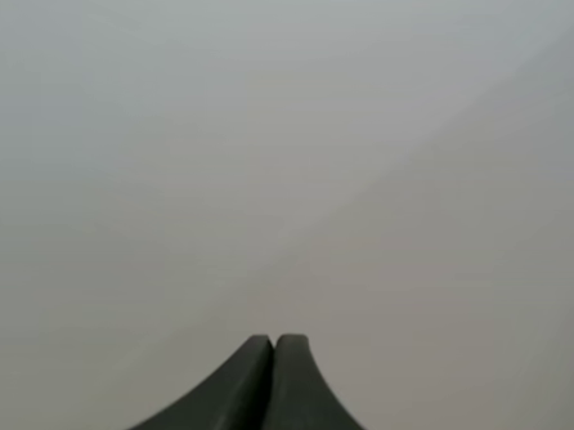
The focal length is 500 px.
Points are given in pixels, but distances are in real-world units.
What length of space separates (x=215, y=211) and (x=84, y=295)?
120 millimetres

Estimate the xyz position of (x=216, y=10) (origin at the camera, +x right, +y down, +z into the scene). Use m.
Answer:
(-0.046, -0.135, 0.334)

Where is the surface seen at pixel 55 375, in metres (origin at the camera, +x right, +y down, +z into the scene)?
(-0.181, 0.127, 0.407)

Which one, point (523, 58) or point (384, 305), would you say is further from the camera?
point (384, 305)

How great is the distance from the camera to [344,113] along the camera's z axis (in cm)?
35.5

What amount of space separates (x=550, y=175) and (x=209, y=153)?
10.20 inches

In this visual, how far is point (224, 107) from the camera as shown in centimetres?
35.2

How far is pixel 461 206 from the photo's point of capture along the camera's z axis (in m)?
0.376

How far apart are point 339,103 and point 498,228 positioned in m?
0.160

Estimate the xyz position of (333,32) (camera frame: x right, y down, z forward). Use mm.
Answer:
(32, -124, 339)

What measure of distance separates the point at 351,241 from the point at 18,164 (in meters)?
0.242

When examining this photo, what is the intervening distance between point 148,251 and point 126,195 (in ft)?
0.148

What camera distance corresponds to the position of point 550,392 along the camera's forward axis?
0.425 m

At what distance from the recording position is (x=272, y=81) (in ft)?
1.142

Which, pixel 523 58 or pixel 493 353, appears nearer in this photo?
pixel 523 58

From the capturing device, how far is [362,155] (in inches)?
14.31

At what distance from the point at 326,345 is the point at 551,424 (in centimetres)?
23.0

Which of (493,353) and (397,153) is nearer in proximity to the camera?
(397,153)

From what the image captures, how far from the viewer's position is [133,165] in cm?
36.3

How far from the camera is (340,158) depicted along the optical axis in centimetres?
36.4

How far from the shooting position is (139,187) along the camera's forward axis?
36.8 centimetres
